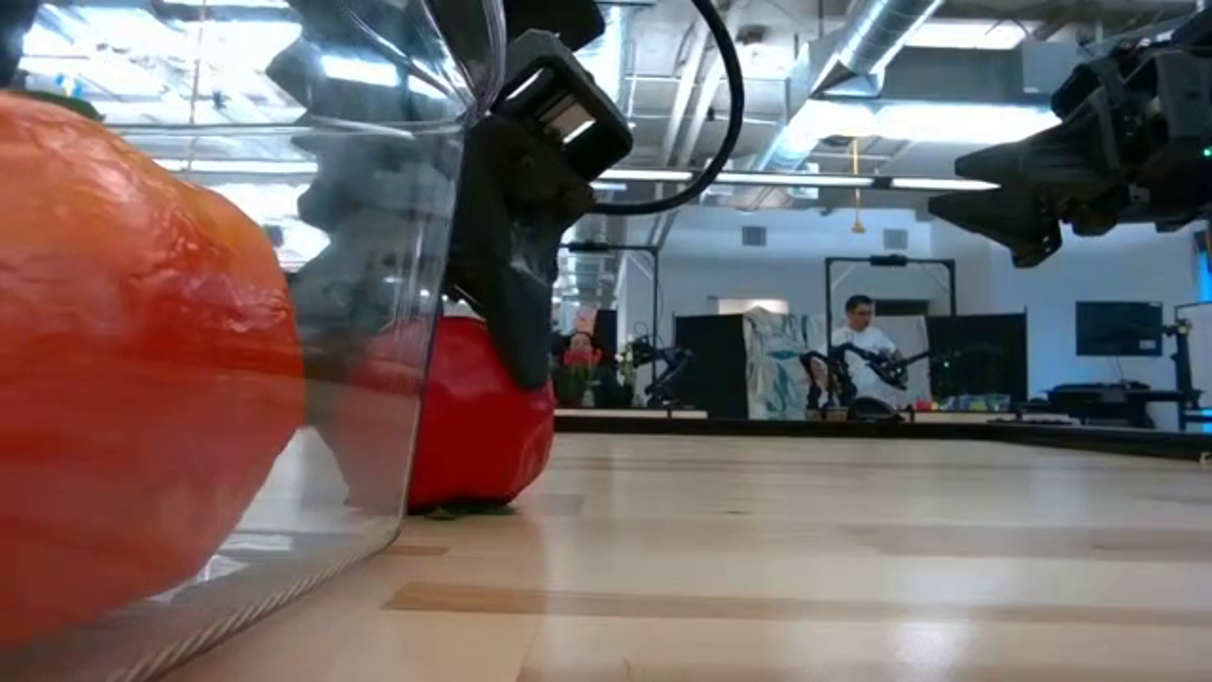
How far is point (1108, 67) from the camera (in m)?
0.390
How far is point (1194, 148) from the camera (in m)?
0.310
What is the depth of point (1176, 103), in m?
0.314
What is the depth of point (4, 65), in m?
0.378
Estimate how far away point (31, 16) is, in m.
0.383
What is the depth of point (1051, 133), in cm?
36.7
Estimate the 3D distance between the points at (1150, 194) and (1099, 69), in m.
0.087
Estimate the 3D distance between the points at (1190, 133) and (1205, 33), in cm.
15.0
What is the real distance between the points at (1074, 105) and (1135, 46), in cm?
5.0
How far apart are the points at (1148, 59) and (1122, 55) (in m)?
0.072
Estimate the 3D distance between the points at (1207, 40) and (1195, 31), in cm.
1.2
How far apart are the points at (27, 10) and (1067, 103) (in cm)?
67.7
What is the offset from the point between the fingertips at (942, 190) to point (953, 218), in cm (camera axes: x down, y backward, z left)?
1.5, -2.3, -2.1
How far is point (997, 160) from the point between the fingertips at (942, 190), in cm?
4.3
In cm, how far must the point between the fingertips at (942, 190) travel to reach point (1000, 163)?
4.4
